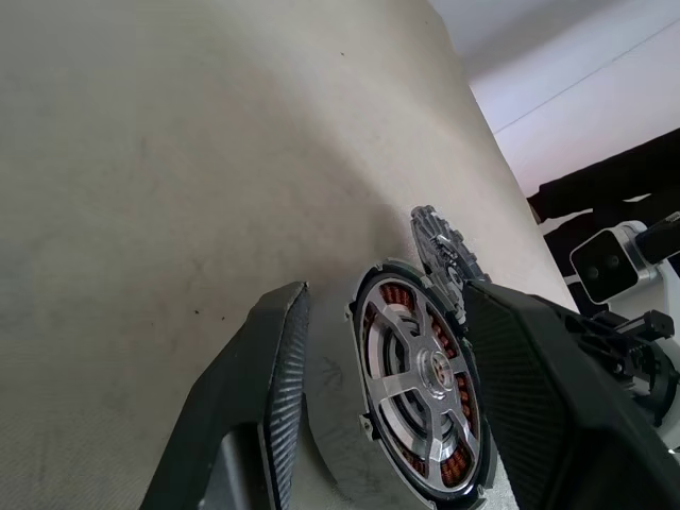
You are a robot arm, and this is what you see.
### What is the distance between the camera and the spoked rotor located at <431, 370>? Answer in a sentence.
From where the picture was taken, the spoked rotor located at <431, 370> is about 16.6 cm away.

### So how far is the spoked rotor located at <431, 370> from the spot at pixel <374, 490>? Answer in a sentence.
The segment joining the spoked rotor located at <431, 370> and the spot at pixel <374, 490> has a length of 5.6 cm.

### checking depth order, the spot at pixel <256, 141> or the spot at pixel <254, 429> nearer the camera? Answer in a sentence.
Of the spot at pixel <256, 141> and the spot at pixel <254, 429>, the lower depth value goes to the spot at pixel <254, 429>.

### How much distance separates the camera from the spot at pixel <418, 492>? Use a full sentence.
The camera's distance to the spot at pixel <418, 492> comes out to 12.2 cm.

### Work out how much farther the spot at pixel <374, 490> lies from the camera than the spot at pixel <289, 296> does. Answer in a sentence.
Along the depth axis, the spot at pixel <374, 490> lies beyond the spot at pixel <289, 296> by 2.5 cm.

